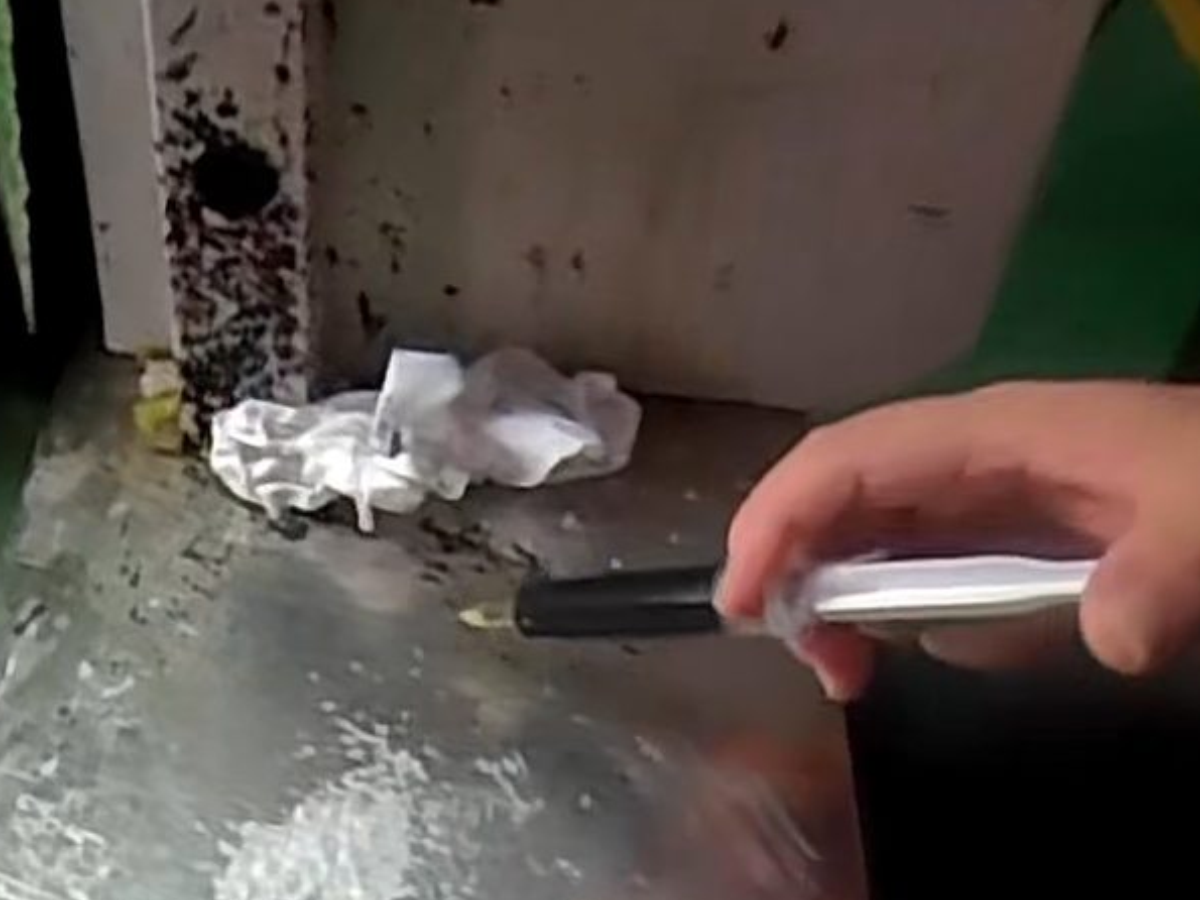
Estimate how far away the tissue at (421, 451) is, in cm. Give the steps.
Edges: (217, 479), (618, 384)
True size ≈ 12.0 cm
Size in the image = sqrt((618 - 217)^2 + (479 - 384)^2) = 412 px
Focal length ≈ 1550 px
Distance from the camera = focal length * true size / size in the image = 1550 * 12.0 / 412 = 45.1 cm
